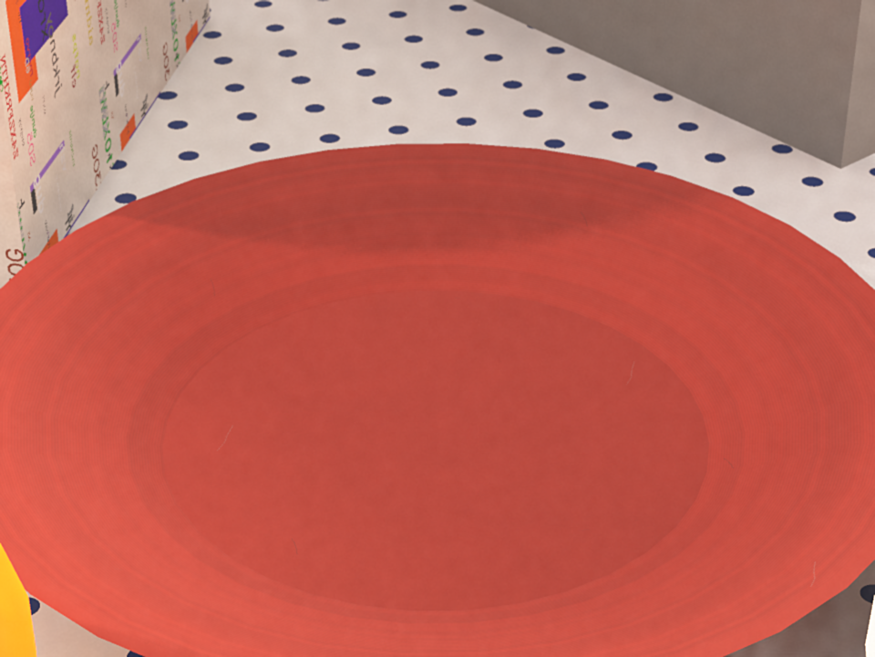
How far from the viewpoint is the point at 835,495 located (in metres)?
0.335

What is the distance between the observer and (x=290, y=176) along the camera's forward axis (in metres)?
0.430

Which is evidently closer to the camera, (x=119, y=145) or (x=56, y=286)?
(x=56, y=286)

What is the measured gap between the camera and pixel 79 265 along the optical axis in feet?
1.303

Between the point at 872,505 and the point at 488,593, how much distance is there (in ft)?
0.222

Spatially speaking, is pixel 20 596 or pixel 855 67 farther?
pixel 855 67

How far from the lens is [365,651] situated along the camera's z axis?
30.4 centimetres

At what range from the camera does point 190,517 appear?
34.7 centimetres

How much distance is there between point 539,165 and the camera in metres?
0.433

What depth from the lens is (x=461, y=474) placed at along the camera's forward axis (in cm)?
35.8

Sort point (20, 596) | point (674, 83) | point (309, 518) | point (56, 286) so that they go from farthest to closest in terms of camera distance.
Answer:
point (674, 83) → point (56, 286) → point (309, 518) → point (20, 596)

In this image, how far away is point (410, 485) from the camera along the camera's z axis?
0.355 meters

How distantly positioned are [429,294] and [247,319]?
40 millimetres

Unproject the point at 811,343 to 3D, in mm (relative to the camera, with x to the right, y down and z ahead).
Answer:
(74, 3, 378)

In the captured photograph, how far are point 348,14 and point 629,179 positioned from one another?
155 mm

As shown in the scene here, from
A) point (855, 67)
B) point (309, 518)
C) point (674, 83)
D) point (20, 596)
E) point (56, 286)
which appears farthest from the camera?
point (674, 83)

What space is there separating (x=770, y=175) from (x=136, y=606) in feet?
0.727

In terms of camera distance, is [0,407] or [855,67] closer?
[0,407]

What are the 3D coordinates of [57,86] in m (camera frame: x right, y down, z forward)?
(-0.085, -0.054, 0.427)

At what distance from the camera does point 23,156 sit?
41.0 centimetres

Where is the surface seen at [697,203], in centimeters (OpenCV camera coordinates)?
(5.7, -2.7, 41.7)

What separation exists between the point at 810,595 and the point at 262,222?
0.165m

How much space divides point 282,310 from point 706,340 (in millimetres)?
90
